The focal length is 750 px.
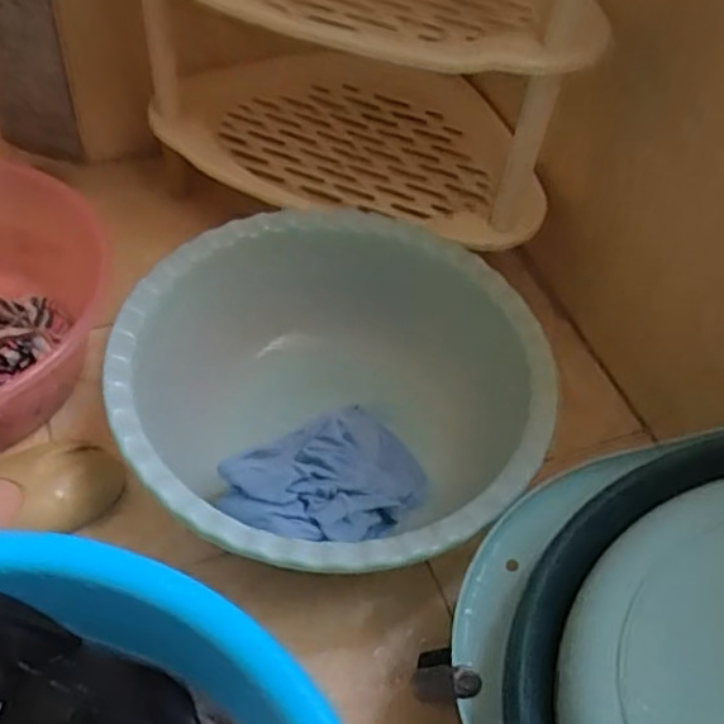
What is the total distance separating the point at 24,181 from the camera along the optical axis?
2.555 ft

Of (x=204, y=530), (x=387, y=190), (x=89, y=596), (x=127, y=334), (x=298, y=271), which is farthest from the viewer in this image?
(x=387, y=190)

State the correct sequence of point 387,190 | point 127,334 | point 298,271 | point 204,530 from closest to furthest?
point 204,530
point 127,334
point 298,271
point 387,190

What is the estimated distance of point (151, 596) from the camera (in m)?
0.462

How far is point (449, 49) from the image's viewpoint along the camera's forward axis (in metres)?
0.673

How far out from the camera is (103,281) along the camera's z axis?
790 millimetres

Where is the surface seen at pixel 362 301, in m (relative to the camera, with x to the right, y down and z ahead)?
(0.000, -0.061, 0.773)

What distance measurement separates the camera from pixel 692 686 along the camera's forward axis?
0.408 meters

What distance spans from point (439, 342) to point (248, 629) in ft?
1.241

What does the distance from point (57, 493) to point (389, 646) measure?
12.21 inches

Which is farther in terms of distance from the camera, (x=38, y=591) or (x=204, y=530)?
(x=204, y=530)

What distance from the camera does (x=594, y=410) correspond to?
2.630 ft

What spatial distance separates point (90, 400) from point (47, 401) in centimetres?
7.8

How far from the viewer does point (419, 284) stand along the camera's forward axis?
0.751m

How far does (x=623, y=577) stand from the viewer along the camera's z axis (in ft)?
1.480

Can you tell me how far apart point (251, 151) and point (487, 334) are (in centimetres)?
38.7

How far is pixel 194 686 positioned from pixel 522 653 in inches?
8.50

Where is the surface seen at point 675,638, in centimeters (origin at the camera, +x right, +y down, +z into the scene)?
(17.5, 15.5, 42.5)

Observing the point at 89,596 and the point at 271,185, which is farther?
the point at 271,185

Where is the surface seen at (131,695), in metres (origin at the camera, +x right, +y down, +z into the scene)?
(-0.156, 0.225, 0.494)

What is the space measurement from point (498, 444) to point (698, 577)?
12.02 inches

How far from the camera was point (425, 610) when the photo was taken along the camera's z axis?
64.6 centimetres
